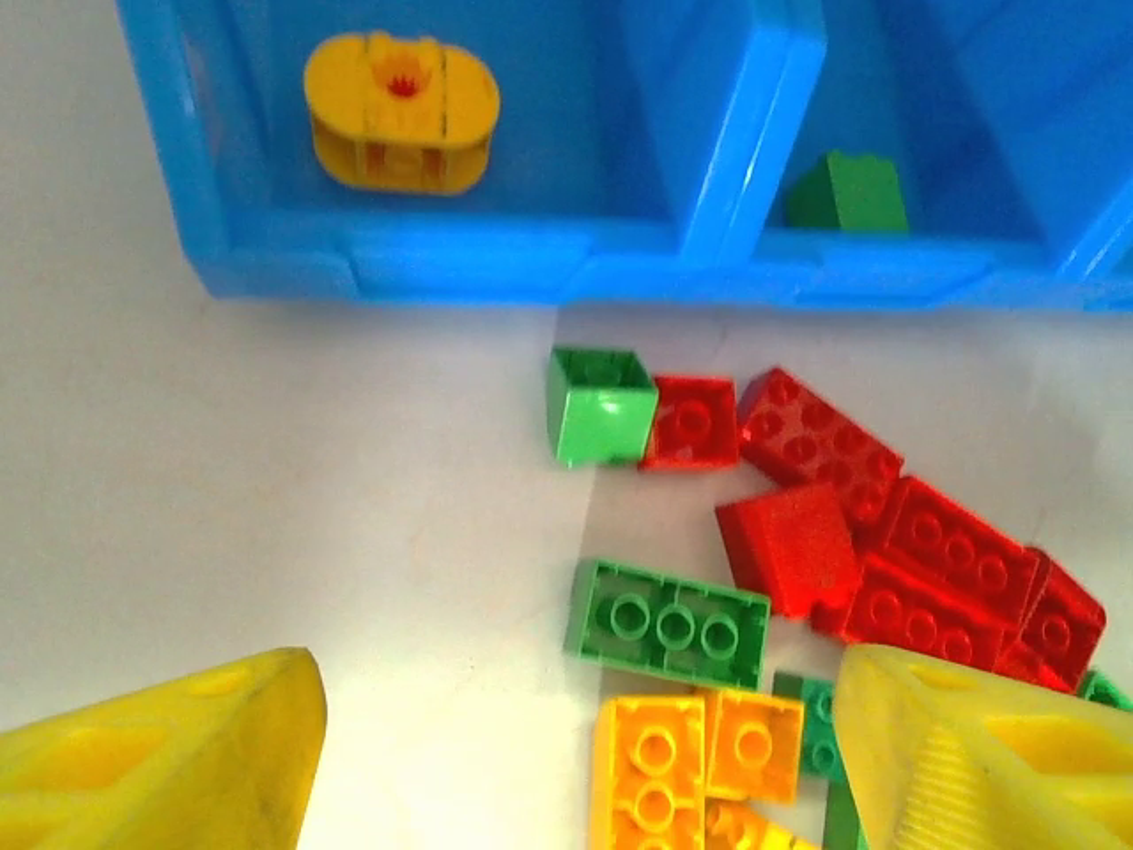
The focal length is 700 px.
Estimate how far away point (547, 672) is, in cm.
23.5
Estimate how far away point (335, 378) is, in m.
0.238
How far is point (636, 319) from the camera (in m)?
0.272
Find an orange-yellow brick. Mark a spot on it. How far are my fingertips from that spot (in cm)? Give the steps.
Where the fingertips would meet: at (579, 683), depth: about 9.4 cm
Orange-yellow brick: at (753, 730), depth: about 22.7 cm
Forward = object depth - fingertip depth = 22.7 - 9.4 = 13.3 cm
Right of the fingertips: about 5.9 cm
Down from the fingertips: about 6.5 cm
Straight-line distance = sqrt(forward^2 + right^2 + down^2) = sqrt(13.3^2 + 5.9^2 + 6.5^2) = 15.9 cm
